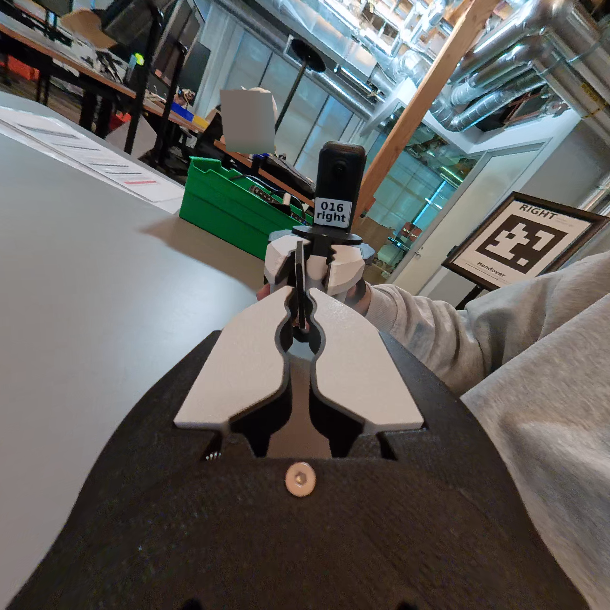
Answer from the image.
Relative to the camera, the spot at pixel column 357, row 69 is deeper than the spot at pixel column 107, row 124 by 157.9 cm.
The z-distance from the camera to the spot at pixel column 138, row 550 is 4.1 cm.
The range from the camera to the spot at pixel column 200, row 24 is 112.7 cm.
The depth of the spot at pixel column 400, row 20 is 323.7 cm.
